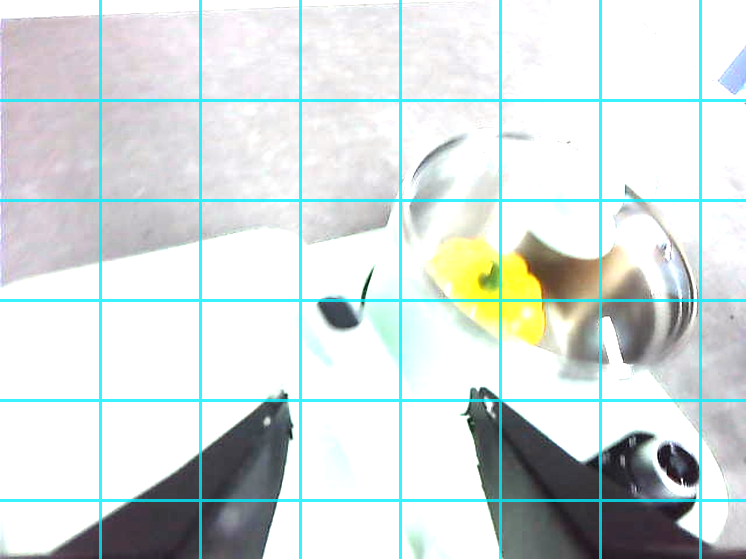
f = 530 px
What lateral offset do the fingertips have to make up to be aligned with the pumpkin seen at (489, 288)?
right: 5.9 centimetres

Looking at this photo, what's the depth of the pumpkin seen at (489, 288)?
29.1 centimetres

